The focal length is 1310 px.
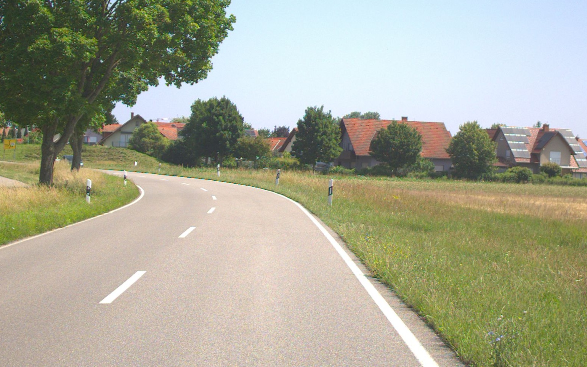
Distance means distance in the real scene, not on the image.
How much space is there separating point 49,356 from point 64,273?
726cm

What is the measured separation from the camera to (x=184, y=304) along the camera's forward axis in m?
13.6

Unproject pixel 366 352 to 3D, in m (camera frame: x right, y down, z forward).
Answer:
(0.58, 1.34, 10.48)

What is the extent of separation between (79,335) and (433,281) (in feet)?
13.5

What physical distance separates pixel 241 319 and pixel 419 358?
2.76 m

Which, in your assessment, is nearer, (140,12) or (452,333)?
(452,333)

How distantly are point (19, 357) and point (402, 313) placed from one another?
14.5ft

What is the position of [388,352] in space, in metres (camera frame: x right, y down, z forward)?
(0.76, 1.33, 10.37)

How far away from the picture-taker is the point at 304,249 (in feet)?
72.2

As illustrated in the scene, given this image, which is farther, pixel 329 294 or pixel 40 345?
pixel 329 294

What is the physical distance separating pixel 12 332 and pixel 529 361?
5065 millimetres

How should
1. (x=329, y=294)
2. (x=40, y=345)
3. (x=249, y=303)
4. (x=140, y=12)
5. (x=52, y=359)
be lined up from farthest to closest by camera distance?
(x=140, y=12) > (x=329, y=294) > (x=249, y=303) > (x=40, y=345) > (x=52, y=359)

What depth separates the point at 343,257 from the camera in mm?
20505

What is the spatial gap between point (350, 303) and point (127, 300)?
94.0 inches

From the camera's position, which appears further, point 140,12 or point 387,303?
point 140,12

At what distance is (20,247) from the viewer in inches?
879

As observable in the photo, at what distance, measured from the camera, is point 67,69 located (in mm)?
44710

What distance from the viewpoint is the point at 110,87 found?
50.0 meters

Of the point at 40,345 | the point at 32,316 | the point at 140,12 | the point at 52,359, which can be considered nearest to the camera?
the point at 52,359

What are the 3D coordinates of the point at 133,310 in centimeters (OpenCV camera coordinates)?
(-161, 127, 1313)

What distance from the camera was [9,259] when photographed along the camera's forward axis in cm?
1947

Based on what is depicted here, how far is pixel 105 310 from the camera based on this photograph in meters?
13.1

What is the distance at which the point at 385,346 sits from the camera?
10.8 meters
